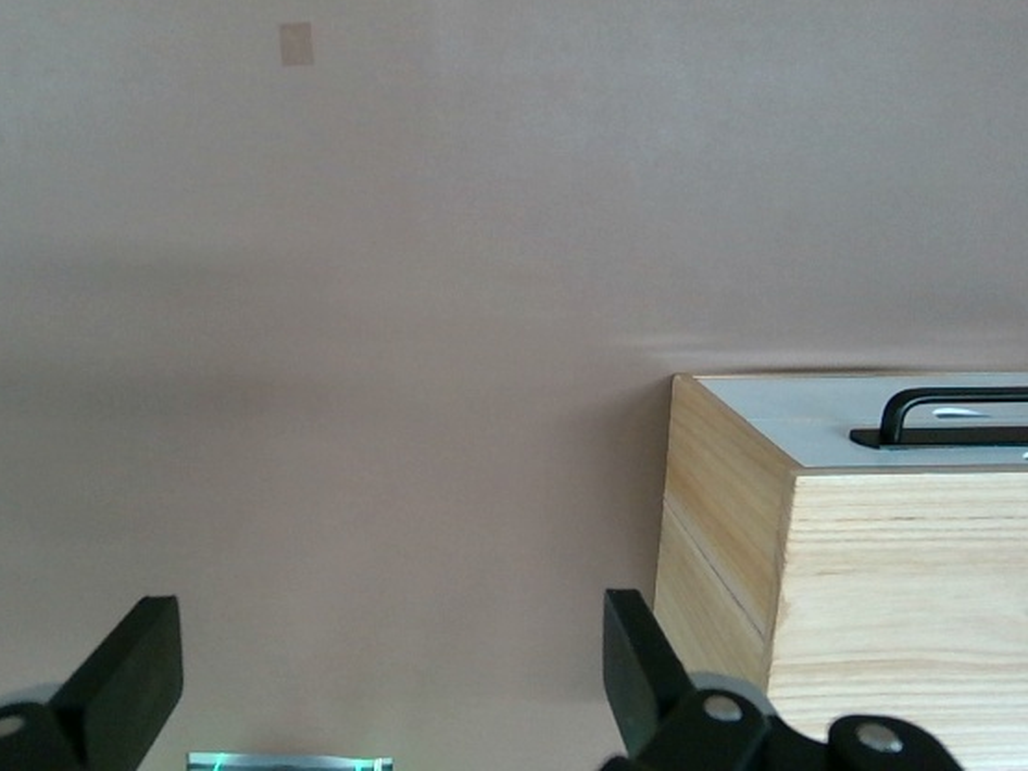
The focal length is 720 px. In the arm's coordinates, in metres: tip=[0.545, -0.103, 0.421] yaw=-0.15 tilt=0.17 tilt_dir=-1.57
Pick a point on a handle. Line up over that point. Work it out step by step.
Handle: pixel (890, 436)
Going straight down, the gripper lands at: (413, 278)
Offset right in the image ≈ 0.294 m
Offset up in the image ≈ -0.077 m
Image right, in the arm's axes = (cos(yaw), sin(yaw)) = (cos(-0.15), sin(-0.15)) = (0.989, -0.149)
Image up, in the arm's axes = (-sin(yaw), cos(yaw)) = (0.149, 0.989)
Move = offset right × image right + offset up × image up = 0.294 × (0.989, -0.149) + (-0.077) × (0.149, 0.989) = (0.279, -0.120) m
Goal = tip + move = (0.545, -0.103) + (0.279, -0.120) = (0.824, -0.223) m
Length of the move = √(0.279² + (-0.120)²) = 0.304 m
Already lined up (within 0.02 m)? 0.304 ≥ 0.02, so no
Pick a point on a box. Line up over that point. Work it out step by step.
Box: pixel (839, 575)
Going straight down, the gripper lands at: (413, 278)
Offset right in the image ≈ 0.243 m
Offset up in the image ≈ -0.141 m
Image right, in the arm's axes = (cos(yaw), sin(yaw)) = (cos(-0.15), sin(-0.15)) = (0.989, -0.149)
Image up, in the arm's axes = (-sin(yaw), cos(yaw)) = (0.149, 0.989)
Move = offset right × image right + offset up × image up = 0.243 × (0.989, -0.149) + (-0.141) × (0.149, 0.989) = (0.219, -0.176) m
Goal = tip + move = (0.545, -0.103) + (0.219, -0.176) = (0.764, -0.279) m
Length of the move = √(0.219² + (-0.176)²) = 0.281 m
Already lined up (within 0.02 m)? 0.281 ≥ 0.02, so no
